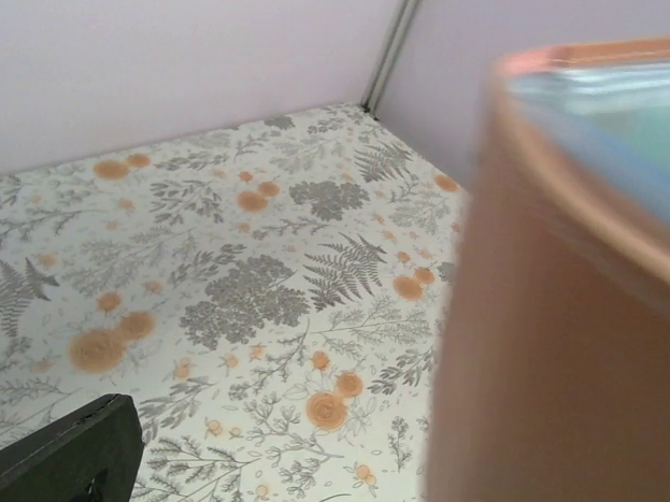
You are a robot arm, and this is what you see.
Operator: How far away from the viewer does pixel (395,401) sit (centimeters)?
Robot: Its depth is about 48.3 centimeters.
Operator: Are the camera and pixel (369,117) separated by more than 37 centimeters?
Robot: Yes
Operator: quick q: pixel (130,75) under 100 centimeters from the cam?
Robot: Yes
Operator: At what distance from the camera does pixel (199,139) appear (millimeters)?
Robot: Close to 697 millimeters.
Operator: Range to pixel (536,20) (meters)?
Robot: Somewhere near 0.722 meters.
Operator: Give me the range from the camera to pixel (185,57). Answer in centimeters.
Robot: 61.1 centimeters, roughly.
